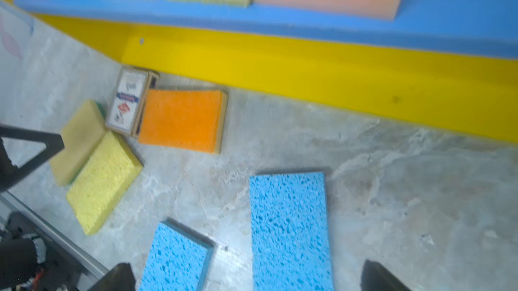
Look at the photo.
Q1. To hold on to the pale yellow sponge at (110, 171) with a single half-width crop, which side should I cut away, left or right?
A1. Right

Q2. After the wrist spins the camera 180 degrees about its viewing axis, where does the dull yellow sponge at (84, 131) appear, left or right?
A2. Right

